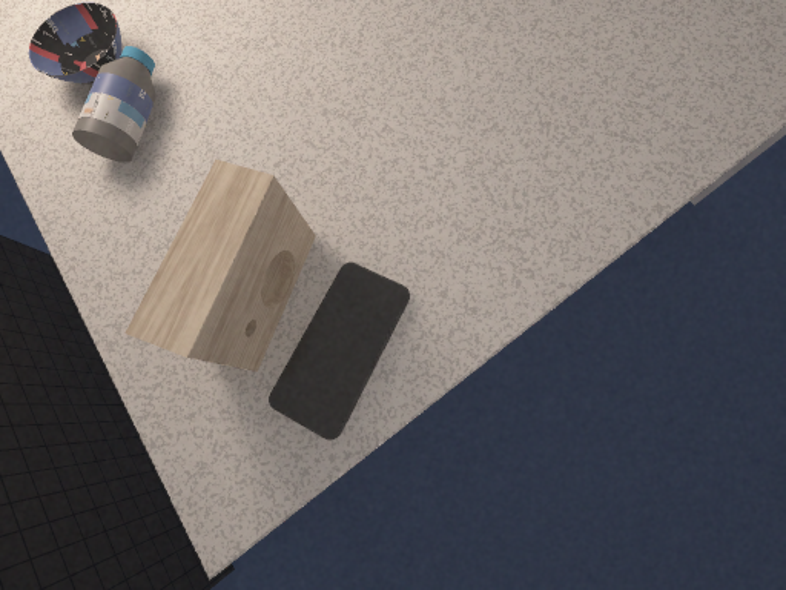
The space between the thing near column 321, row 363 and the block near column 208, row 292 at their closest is 0.9 inches.
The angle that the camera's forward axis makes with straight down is 17 degrees.
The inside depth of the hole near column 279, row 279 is 0.6 inches.
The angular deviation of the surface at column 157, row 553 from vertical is 0 degrees.
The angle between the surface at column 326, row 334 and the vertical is 90 degrees.
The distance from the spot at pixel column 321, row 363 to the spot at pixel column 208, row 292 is 4.5 inches.
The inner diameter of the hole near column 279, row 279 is 2.0 inches.
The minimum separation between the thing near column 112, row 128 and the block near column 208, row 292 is 6.6 inches.
